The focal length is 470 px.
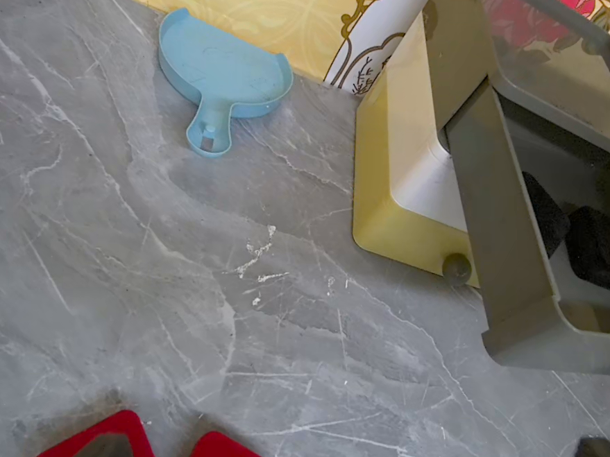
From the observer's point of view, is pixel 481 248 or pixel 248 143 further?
pixel 248 143

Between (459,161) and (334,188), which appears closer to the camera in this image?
(459,161)

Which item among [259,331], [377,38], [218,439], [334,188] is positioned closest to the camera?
[218,439]

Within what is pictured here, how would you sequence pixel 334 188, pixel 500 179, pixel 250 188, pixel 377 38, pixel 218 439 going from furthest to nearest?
pixel 377 38 → pixel 334 188 → pixel 250 188 → pixel 218 439 → pixel 500 179

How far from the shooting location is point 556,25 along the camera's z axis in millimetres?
442

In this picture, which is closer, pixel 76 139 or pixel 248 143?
pixel 76 139

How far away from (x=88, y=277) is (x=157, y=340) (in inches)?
2.56

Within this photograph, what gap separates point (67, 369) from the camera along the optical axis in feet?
1.04

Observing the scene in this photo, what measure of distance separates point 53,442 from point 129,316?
82 millimetres

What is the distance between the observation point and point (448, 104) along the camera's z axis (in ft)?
1.15

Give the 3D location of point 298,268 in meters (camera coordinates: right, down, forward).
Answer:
(-0.003, 0.033, 0.425)

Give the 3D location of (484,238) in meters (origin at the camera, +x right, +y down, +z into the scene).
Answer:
(0.113, 0.005, 0.280)

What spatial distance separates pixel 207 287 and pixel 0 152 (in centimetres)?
18.1

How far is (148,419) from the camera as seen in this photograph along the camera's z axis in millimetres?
321

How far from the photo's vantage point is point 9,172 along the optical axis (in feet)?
1.19

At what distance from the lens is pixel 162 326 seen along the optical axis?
35.4 cm

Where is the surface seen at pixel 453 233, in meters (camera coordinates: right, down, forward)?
(0.141, 0.003, 0.425)

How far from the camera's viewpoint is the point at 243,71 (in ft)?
1.69

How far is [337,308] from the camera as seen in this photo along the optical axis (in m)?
0.42

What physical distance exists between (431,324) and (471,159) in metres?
0.20

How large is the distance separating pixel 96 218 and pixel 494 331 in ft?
0.97

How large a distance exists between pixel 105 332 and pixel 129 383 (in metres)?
0.04

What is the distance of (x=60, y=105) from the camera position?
40.8 cm
